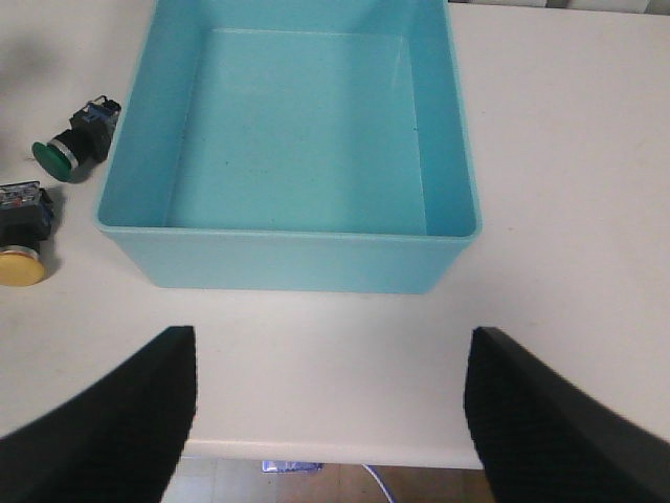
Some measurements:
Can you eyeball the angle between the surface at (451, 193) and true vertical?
4 deg
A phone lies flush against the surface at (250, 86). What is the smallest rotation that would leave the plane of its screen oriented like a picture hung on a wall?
90 deg
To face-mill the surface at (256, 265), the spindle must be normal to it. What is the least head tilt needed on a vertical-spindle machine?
86 deg
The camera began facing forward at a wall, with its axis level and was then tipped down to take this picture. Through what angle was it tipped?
62 deg
